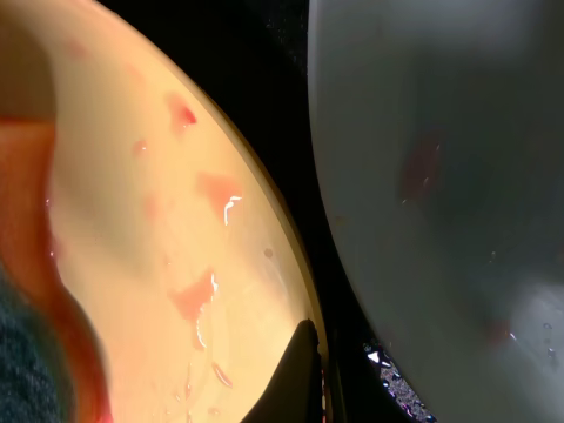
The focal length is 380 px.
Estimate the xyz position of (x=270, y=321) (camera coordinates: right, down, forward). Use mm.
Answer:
(-3, 29, 100)

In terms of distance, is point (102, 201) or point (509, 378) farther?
point (102, 201)

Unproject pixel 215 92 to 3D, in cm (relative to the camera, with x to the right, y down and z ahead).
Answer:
(-1.5, -2.8, 9.1)

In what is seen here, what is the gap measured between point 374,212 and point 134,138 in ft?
0.213

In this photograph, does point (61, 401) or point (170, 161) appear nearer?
point (170, 161)

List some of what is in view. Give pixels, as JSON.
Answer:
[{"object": "black tray", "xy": [394, 382]}]

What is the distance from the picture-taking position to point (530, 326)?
74 mm

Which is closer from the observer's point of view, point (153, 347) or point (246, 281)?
point (246, 281)

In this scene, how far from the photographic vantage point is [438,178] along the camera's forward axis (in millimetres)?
69

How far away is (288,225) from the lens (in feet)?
0.294

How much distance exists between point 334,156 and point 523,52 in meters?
0.037

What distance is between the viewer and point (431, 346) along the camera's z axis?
0.076 meters

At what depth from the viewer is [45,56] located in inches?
4.08

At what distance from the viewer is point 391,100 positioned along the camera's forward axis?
2.61 inches

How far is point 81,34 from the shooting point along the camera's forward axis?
95 mm

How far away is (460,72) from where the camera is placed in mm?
62

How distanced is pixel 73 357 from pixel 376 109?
13.0cm

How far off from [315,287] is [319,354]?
0.020 m
